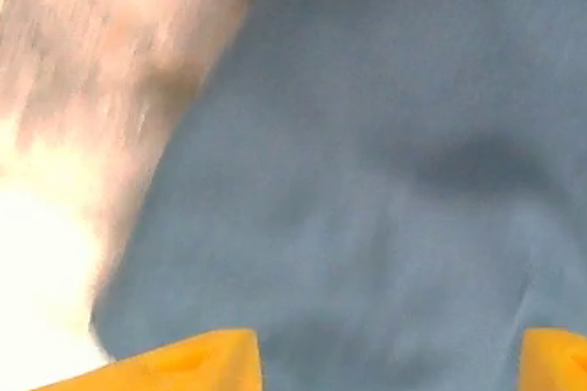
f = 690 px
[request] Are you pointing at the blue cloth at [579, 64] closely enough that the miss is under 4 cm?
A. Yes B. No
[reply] B.
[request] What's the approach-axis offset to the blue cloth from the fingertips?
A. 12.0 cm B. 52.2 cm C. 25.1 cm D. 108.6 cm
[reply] A.
